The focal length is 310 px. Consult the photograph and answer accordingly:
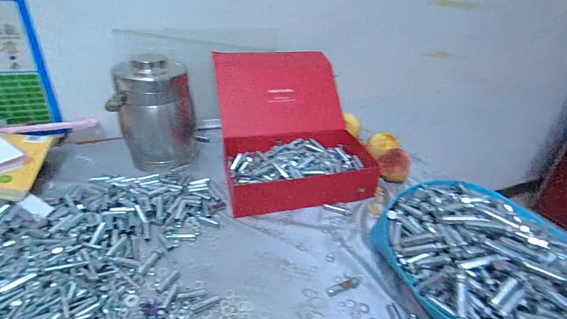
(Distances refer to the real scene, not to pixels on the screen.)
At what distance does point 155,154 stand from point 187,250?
268mm

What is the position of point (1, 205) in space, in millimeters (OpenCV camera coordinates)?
(-507, 83, 563)

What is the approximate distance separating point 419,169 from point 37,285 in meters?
0.758

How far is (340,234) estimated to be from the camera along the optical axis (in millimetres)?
559

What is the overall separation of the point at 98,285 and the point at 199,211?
19.8 centimetres

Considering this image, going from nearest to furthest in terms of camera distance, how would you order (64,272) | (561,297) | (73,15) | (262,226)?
(561,297) → (64,272) → (262,226) → (73,15)

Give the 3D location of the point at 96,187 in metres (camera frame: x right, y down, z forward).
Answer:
(-0.372, 0.055, 0.623)

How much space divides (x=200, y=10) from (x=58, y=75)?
0.388m

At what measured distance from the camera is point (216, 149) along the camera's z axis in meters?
0.792

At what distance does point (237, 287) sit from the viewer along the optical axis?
1.554 ft

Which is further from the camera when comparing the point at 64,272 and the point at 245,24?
the point at 245,24

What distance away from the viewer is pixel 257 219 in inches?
23.41

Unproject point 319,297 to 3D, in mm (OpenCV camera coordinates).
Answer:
(52, 203, 465)

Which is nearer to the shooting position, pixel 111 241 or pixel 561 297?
pixel 561 297

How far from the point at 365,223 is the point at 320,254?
11.6 centimetres

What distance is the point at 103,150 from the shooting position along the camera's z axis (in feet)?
2.472

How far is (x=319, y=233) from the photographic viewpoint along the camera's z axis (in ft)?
1.843

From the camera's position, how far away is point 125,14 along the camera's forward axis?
2.527ft

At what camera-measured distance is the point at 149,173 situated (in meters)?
0.690

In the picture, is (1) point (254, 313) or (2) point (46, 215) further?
(2) point (46, 215)

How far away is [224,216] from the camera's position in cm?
59.1

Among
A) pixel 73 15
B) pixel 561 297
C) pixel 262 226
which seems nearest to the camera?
pixel 561 297

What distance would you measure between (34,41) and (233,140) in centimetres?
47.3
